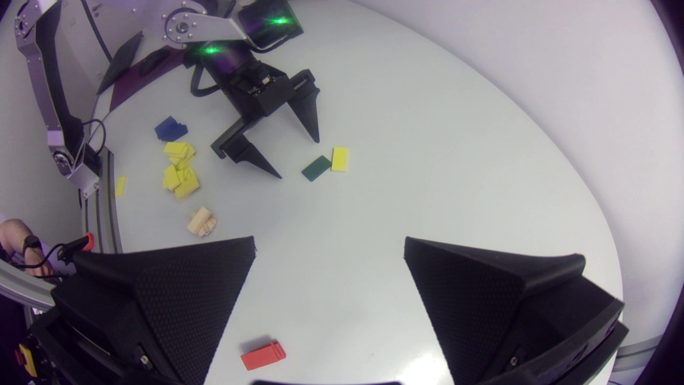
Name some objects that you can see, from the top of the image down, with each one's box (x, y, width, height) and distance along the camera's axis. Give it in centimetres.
blue block: [154, 117, 34, 25]; 37.3 cm
yellow block: [163, 142, 26, 16]; 33.7 cm
yellow block: [331, 147, 17, 25]; 36.4 cm
dark green block: [302, 156, 29, 26]; 36.0 cm
yellow block: [164, 165, 17, 25]; 32.3 cm
yellow block: [174, 175, 25, 26]; 33.2 cm
beige wooden block: [186, 206, 25, 29]; 30.4 cm
red block: [241, 342, 45, 29]; 21.5 cm

